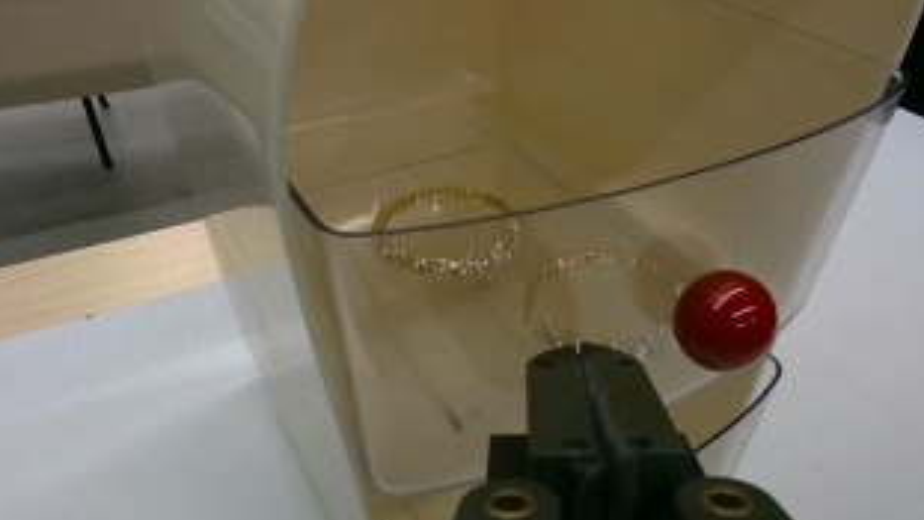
How wide must the gripper open to fit around the red knob? (Unit: metres)
0.02
Depth to the red knob, please. (Unit: metres)
0.11
